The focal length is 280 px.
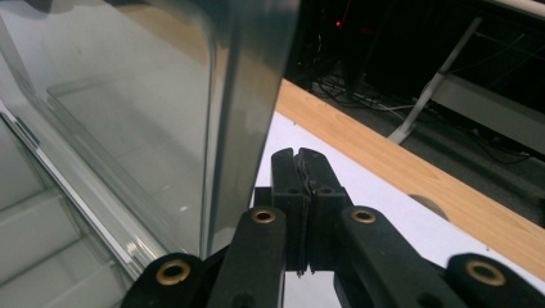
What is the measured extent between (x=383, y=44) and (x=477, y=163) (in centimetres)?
83.8

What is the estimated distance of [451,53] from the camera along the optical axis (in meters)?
1.234

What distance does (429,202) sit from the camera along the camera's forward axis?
28.5cm

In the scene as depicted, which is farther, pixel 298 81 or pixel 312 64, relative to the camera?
pixel 312 64

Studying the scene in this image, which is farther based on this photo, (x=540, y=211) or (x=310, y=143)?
(x=540, y=211)

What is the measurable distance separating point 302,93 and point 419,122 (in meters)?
1.594

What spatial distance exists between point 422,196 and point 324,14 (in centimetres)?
152.5

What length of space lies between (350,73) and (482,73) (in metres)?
0.645

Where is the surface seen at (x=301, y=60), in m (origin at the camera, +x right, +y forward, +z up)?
(0.166, 1.567, 0.522)

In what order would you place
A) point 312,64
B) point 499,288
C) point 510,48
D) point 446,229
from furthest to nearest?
point 312,64
point 510,48
point 446,229
point 499,288

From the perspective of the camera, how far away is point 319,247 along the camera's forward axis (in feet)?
0.258

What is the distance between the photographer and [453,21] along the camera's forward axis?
1290mm

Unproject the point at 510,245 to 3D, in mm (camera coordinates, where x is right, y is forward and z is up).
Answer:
(227, 264, -88)

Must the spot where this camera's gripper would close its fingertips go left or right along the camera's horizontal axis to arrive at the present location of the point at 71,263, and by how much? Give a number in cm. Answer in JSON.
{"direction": "left", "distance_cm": 12.4}

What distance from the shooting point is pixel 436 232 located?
230 millimetres

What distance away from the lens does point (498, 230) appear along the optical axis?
0.276 metres

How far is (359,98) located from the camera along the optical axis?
5.884ft

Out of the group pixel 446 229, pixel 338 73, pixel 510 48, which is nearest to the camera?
pixel 446 229

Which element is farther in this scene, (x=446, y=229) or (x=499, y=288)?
(x=446, y=229)

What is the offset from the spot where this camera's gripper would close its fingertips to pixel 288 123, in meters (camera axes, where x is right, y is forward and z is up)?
(0.009, 0.184, 0.038)

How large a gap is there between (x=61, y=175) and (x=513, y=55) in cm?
176.2

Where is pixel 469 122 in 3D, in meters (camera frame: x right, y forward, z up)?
(1.205, 1.689, 0.191)

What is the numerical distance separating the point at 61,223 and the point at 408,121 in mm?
1615

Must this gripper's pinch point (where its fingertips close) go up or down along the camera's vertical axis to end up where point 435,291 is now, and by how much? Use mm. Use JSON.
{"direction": "down", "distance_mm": 17}

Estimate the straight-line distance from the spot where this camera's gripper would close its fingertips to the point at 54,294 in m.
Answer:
0.147

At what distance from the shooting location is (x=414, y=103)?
5.863ft

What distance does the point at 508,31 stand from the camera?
1.242 meters
